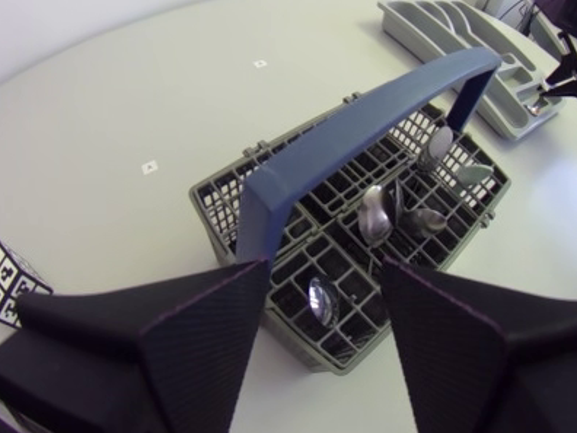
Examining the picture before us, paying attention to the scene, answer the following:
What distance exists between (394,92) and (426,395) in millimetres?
115

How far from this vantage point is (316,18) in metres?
0.55

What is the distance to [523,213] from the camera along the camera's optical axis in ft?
1.20

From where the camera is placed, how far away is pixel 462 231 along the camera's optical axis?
21.1 centimetres

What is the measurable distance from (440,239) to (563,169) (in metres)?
0.43

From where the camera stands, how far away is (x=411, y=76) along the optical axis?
13.3cm

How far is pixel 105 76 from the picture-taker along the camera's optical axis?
430 millimetres

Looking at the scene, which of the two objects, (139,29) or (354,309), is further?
(139,29)

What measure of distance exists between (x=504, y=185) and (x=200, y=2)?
0.65 metres

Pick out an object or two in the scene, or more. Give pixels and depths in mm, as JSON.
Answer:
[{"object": "white counter", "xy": [93, 91], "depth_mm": 413}]

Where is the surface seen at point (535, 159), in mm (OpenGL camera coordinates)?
(396, 83, -419)

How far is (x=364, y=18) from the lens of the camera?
56.6 centimetres

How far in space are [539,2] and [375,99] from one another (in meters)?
1.47

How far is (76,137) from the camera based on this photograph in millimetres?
370

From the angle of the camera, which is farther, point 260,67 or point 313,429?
point 260,67

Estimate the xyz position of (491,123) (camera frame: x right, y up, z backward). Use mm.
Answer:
(316, 141, -431)

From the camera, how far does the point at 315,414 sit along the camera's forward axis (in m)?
0.25

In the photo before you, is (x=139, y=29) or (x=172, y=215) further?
(x=139, y=29)
